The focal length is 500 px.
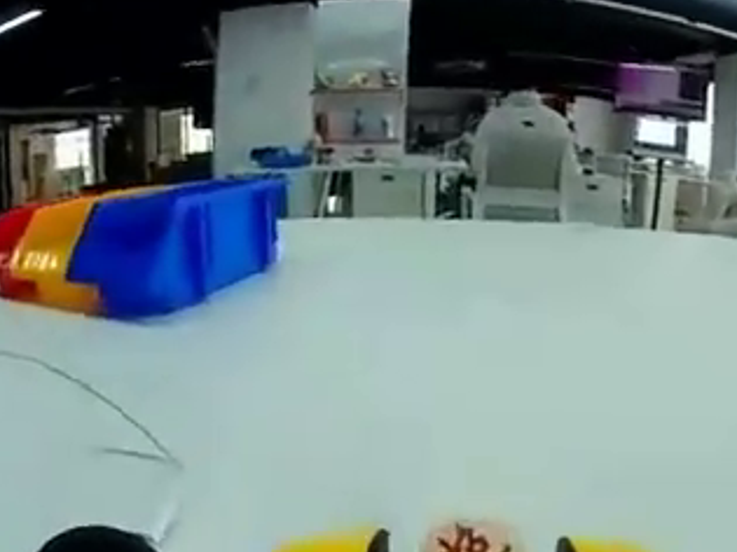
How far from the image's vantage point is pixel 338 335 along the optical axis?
0.286 meters

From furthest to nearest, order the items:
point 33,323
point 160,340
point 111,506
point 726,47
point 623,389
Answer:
point 726,47 → point 33,323 → point 160,340 → point 623,389 → point 111,506

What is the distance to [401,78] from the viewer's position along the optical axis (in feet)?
11.476

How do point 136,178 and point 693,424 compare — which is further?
point 136,178

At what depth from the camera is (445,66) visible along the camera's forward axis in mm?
5221

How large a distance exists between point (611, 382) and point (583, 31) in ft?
19.774

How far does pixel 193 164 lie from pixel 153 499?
5332 mm

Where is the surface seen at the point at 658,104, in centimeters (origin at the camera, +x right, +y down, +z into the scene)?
(169.3, -108.7, 248.3)

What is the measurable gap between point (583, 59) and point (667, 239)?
5427 mm

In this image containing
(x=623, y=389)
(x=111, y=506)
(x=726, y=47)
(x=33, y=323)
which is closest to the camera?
(x=111, y=506)

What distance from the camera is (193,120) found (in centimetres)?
491.2

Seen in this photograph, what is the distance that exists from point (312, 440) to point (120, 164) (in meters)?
5.484

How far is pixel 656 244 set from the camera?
0.563 meters

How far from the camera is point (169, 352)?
0.267 m

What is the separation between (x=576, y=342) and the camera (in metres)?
0.264

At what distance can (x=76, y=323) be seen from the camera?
314 mm

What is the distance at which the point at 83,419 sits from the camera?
19.1 centimetres

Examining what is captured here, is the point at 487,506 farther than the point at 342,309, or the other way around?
the point at 342,309

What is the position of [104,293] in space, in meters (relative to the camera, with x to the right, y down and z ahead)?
(-0.201, 0.009, 0.336)

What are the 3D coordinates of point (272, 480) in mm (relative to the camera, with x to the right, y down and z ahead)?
(-35, 68, 156)

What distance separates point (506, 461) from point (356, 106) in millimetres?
3567

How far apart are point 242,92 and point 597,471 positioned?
201.05 inches

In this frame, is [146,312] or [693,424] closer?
[693,424]
